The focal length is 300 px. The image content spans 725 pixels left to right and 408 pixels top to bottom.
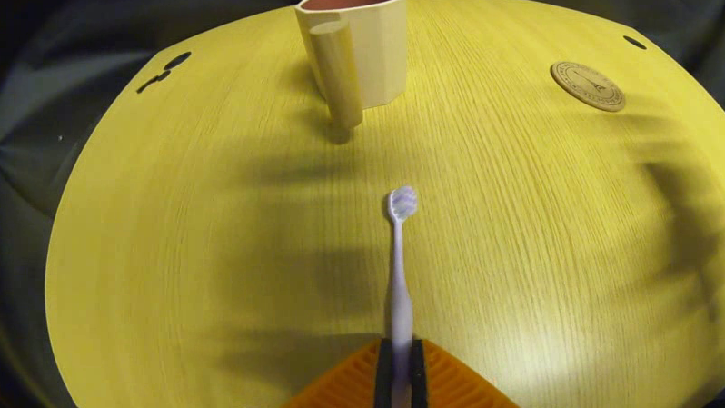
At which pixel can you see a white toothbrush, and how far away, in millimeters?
[398,270], 144 millimeters

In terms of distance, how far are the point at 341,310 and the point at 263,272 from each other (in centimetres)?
5.4

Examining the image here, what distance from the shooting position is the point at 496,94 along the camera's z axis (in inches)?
8.41

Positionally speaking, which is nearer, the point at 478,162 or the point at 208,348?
the point at 208,348

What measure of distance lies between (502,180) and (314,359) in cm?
16.7

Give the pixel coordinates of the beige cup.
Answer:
[354, 47]

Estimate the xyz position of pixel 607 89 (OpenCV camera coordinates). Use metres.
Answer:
(0.257, -0.152, 0.209)

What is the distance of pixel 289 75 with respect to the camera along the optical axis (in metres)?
0.258

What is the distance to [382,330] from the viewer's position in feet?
0.451

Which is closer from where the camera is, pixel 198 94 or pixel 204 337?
pixel 204 337

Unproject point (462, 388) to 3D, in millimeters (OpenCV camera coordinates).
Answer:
(36, 80, 85)

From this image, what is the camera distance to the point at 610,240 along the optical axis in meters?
0.139

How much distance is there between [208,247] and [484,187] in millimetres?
187

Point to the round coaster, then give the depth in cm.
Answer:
(588, 85), 21.3 cm

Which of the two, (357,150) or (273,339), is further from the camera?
(357,150)

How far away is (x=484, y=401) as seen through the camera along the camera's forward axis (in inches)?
2.91

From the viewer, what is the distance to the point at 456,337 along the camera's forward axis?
130 mm

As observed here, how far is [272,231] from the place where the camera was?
6.90 inches

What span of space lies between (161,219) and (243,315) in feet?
0.388

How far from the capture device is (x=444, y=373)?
9.8cm
